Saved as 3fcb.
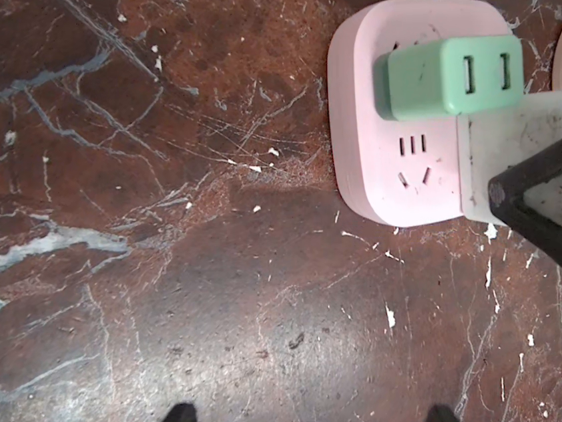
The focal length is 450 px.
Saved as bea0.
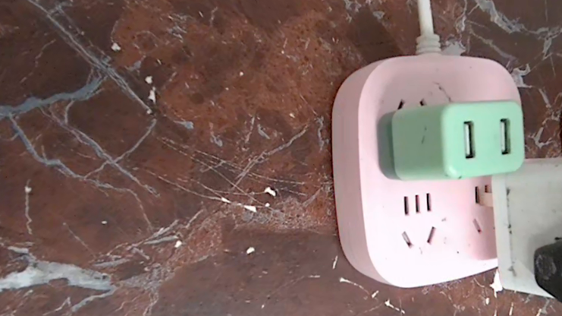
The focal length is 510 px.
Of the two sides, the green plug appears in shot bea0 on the right.
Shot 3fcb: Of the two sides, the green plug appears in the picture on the right.
